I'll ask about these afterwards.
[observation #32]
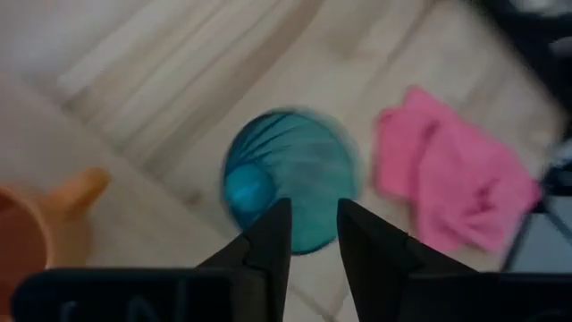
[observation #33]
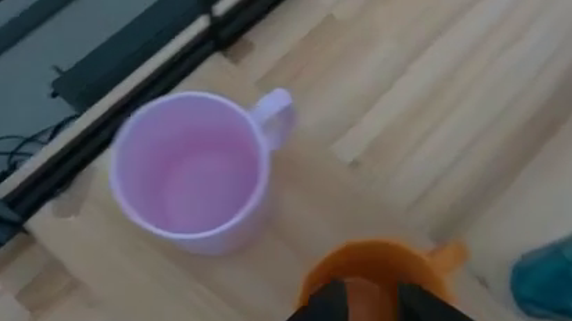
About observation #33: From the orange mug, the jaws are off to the left as seen in the photo.
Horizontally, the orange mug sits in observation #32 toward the left.
